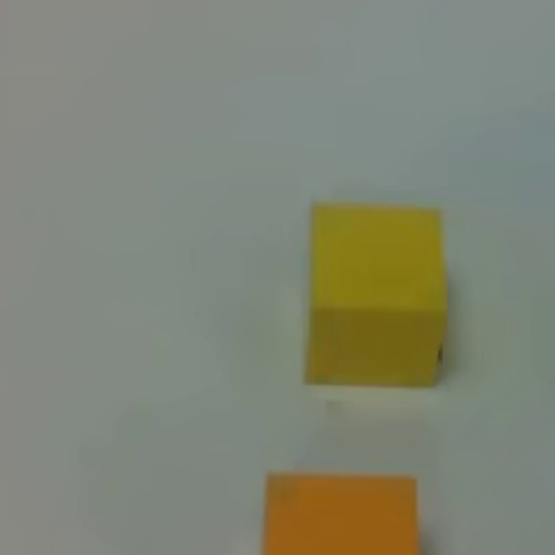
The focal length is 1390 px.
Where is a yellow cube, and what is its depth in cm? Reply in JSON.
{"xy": [379, 276], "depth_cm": 40.9}
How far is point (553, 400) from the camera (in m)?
0.439
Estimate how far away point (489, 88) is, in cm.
52.6
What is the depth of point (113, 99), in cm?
49.0
